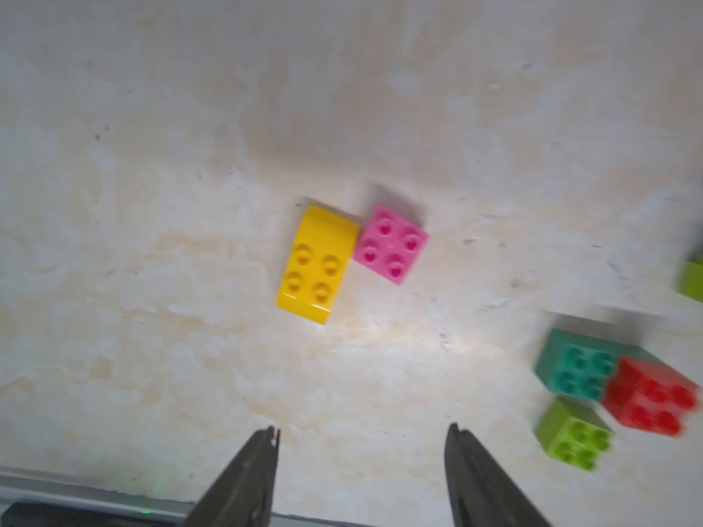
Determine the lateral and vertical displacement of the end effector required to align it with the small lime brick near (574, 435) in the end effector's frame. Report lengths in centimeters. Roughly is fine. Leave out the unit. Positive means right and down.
[14, 9]
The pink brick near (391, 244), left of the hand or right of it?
right
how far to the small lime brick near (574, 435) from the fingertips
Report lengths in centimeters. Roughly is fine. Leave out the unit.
18
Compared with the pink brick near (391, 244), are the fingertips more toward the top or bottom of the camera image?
Bottom.
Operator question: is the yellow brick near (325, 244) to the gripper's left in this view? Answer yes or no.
Yes.
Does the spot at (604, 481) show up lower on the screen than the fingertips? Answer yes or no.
Yes.
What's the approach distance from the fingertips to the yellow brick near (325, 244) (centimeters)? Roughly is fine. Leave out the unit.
10
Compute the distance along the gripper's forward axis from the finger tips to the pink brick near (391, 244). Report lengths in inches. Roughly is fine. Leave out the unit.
4
